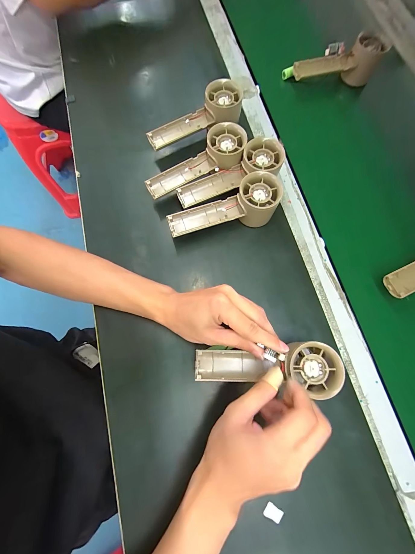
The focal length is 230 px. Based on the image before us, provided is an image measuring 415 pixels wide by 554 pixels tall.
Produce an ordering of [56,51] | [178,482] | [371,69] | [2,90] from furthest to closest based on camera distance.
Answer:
[2,90] → [56,51] → [371,69] → [178,482]

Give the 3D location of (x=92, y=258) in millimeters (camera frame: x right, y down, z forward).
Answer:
(-149, -24, 299)

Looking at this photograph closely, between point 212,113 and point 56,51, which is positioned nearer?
point 212,113

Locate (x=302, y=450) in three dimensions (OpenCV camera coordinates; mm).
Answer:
(78, 143, 189)

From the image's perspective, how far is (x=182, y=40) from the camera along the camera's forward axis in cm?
58.1

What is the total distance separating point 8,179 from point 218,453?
2.017 m

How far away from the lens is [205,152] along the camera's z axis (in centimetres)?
34.3

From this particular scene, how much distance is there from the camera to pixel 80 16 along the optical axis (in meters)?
0.477

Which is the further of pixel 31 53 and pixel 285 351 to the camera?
pixel 31 53

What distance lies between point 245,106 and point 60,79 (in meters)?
0.543

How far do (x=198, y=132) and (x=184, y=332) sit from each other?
0.320 metres

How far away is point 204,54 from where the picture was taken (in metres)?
0.629

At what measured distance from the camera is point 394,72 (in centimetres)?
43.0

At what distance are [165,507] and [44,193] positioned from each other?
192.2 centimetres

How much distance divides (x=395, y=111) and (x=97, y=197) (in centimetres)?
60.9

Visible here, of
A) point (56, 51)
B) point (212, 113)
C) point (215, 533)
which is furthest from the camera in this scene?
point (56, 51)

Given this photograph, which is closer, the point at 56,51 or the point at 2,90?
the point at 56,51

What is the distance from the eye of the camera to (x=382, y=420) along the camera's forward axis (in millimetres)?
281

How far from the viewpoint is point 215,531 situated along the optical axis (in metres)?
0.203

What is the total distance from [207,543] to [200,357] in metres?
0.155

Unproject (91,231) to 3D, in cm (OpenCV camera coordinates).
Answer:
(-16.3, -6.4, 32.3)

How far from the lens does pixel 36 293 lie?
0.427 m

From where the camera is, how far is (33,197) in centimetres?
161.5
